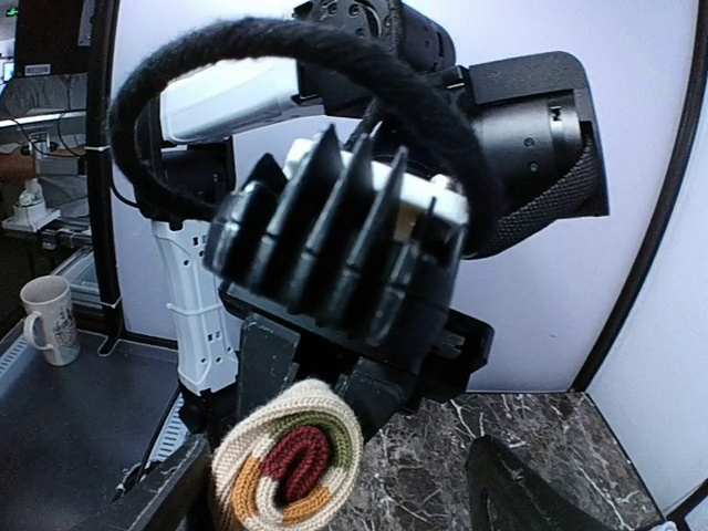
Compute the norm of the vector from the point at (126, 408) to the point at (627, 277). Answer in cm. Close to 96.8 cm.
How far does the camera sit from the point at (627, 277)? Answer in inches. It's 25.3 in away.
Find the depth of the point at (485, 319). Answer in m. Depth: 0.664 m.
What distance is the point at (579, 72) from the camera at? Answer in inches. Roughly 4.5 in from the viewpoint.
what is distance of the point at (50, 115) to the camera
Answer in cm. Around 52.9 cm.
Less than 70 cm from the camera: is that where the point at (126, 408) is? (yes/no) yes
